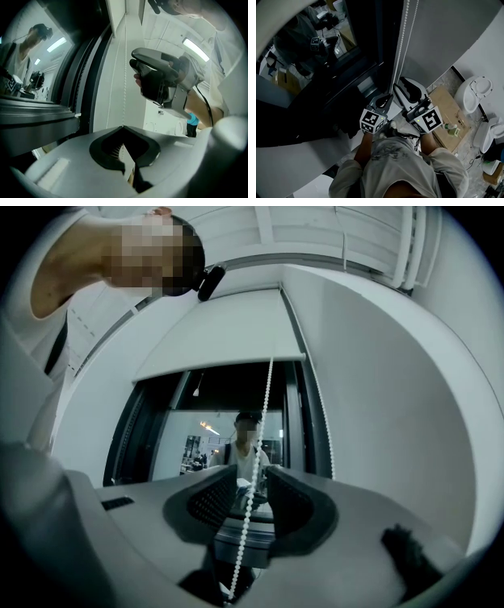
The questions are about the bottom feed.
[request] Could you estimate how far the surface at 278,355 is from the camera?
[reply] 33.2 cm.
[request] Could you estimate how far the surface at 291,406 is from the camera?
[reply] 31.7 cm.
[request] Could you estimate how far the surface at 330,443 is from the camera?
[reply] 21.9 cm.
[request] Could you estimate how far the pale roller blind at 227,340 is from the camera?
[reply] 41.9 cm.
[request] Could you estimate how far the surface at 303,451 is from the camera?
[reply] 26.1 cm.
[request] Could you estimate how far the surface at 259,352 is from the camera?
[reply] 35.1 cm.
